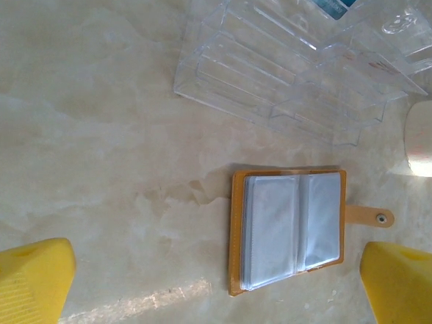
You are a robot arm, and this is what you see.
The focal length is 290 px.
tool tip to the tape roll at x=431, y=139	43 cm.
